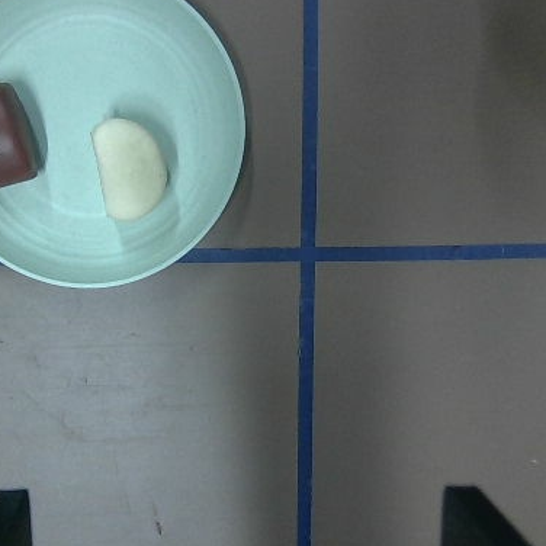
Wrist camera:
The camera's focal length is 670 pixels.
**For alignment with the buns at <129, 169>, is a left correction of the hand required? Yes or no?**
yes

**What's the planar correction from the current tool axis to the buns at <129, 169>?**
4.3 centimetres left, 8.7 centimetres up

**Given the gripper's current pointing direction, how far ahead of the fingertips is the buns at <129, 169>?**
25.7 centimetres

